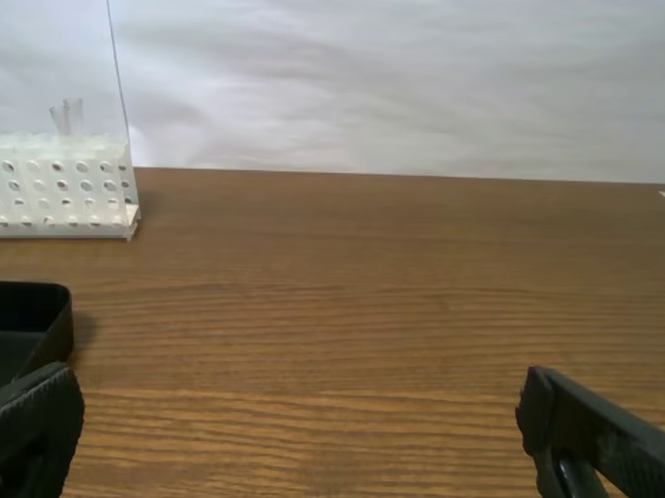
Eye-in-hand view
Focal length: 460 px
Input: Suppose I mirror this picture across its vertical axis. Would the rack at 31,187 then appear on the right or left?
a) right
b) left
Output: a
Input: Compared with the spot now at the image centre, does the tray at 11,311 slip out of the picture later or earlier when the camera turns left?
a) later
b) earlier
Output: a
